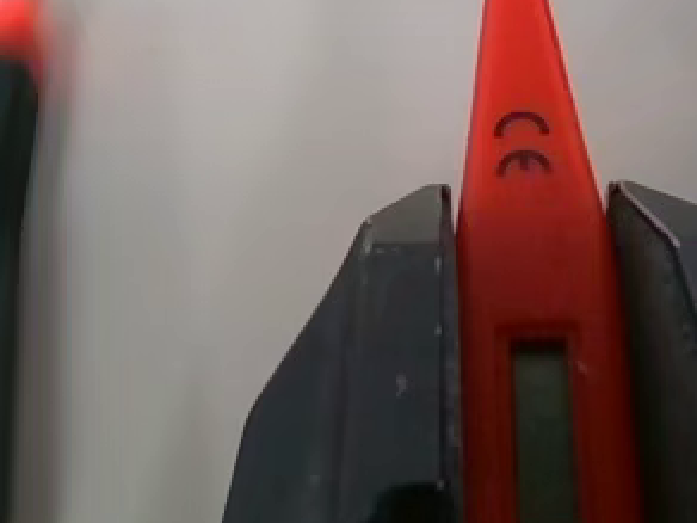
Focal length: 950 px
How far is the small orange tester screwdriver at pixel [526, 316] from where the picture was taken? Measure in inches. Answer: About 3.2 inches from the camera.
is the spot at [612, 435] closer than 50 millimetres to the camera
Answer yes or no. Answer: no
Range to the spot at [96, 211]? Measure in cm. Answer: It's 12.4 centimetres away.
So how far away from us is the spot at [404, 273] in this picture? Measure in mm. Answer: Somewhere near 78 millimetres.
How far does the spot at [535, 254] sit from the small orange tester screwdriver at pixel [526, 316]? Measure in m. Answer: Estimated: 0.006 metres.
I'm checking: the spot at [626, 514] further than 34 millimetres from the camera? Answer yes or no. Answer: yes
